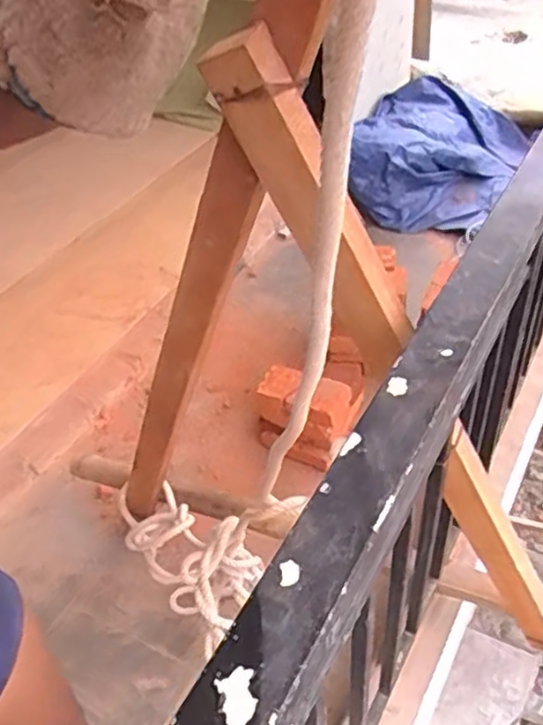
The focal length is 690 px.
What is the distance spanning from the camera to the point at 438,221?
238.3 cm

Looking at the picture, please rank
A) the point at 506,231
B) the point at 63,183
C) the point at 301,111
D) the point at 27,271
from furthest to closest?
the point at 63,183 → the point at 27,271 → the point at 506,231 → the point at 301,111

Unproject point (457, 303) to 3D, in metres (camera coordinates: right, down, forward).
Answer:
(0.191, -0.060, 0.706)

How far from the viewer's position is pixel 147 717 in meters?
1.296

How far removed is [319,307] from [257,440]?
4.310ft

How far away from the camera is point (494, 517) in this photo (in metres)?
0.896

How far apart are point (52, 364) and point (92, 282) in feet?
1.174

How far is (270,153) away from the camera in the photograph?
0.645m

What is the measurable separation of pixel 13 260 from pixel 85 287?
283 mm

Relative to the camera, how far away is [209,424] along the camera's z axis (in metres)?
1.847

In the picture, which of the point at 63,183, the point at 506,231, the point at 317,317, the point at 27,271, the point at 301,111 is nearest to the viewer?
the point at 317,317

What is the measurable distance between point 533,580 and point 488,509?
198mm

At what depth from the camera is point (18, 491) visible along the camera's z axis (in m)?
1.676

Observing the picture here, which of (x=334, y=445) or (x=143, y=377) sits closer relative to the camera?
(x=334, y=445)

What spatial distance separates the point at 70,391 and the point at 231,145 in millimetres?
1285

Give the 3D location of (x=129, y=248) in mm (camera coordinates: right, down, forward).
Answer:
(-474, -380, 2383)

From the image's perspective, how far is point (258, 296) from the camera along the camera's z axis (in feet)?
7.210

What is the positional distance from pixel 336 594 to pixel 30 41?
0.374m

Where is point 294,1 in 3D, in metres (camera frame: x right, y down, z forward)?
(0.020, -0.289, 0.574)

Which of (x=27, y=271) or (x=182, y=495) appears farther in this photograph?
(x=27, y=271)

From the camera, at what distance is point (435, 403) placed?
604mm

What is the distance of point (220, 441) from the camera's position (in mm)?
1792
